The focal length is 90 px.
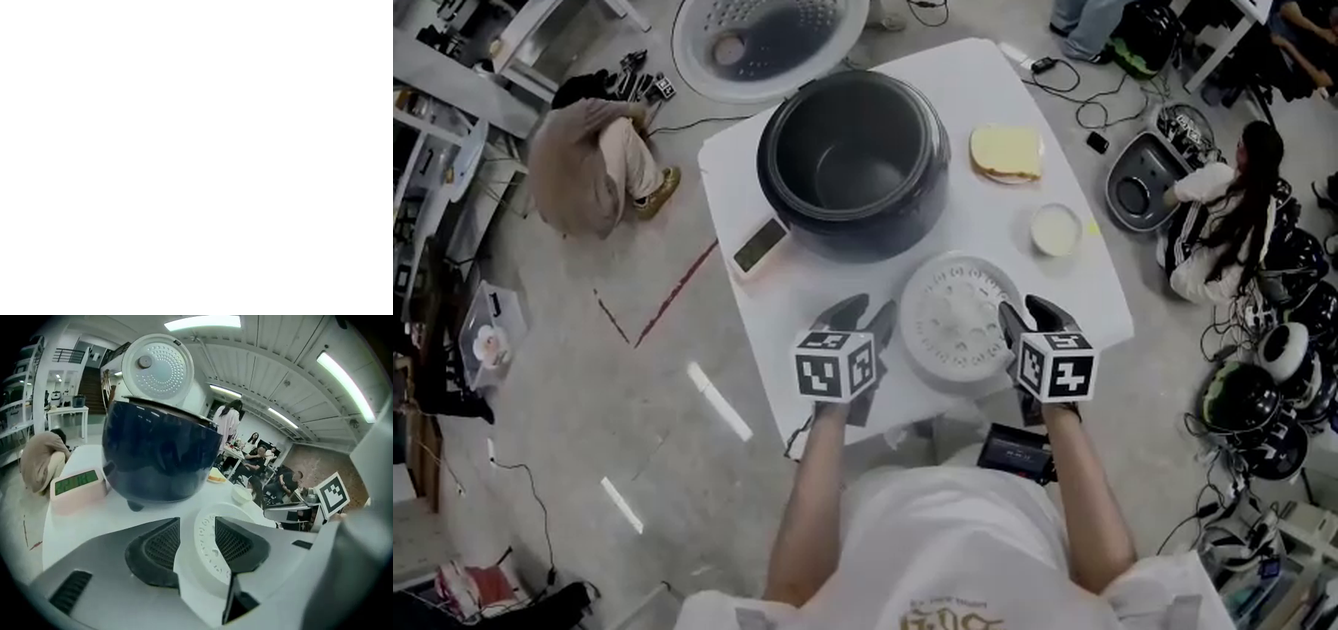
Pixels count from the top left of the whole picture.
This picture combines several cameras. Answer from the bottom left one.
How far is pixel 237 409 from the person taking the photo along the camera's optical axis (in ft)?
3.948

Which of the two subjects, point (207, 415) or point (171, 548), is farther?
point (207, 415)

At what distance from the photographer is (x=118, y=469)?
112mm

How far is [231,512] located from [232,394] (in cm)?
374.7

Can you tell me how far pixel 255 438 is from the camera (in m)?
2.884

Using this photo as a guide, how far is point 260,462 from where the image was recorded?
6.593 feet

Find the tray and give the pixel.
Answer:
(205, 561)

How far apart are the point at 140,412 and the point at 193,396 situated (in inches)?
150.44

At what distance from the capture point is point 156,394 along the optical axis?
0.245m

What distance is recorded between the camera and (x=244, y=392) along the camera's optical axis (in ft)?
8.035

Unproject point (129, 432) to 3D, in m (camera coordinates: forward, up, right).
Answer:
(0.092, 0.047, -0.081)

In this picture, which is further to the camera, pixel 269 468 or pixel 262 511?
pixel 269 468

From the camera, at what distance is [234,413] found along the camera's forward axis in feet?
3.822

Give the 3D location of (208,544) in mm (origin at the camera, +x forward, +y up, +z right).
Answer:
(182, -168, 26)

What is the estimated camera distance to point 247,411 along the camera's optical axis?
3725 mm

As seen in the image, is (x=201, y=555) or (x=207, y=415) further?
(x=207, y=415)

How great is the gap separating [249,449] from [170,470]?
10.984 feet

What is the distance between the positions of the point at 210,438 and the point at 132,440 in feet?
0.371
